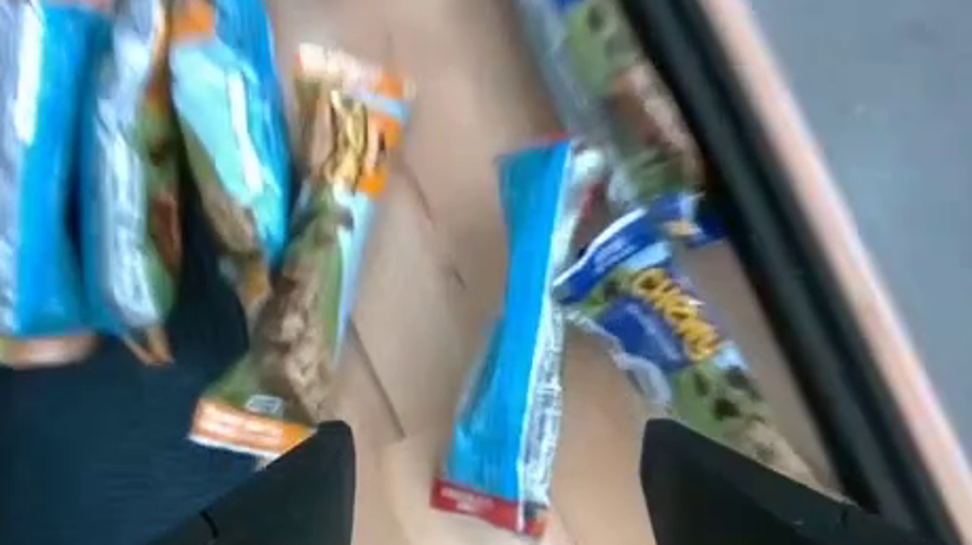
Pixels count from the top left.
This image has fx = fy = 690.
Question: On which side of the orange-ended bar near (294,282), right or left as the camera sees it, should a brace go so it doesn't tip when the gripper pulls it sideways?
Answer: Right.

Question: If the light blue foil-wrapped bar near (503,334) is pushed straight away from the orange-ended bar near (294,282), which way does the light blue foil-wrapped bar near (503,334) slide in the image, left or right?
Answer: Right.

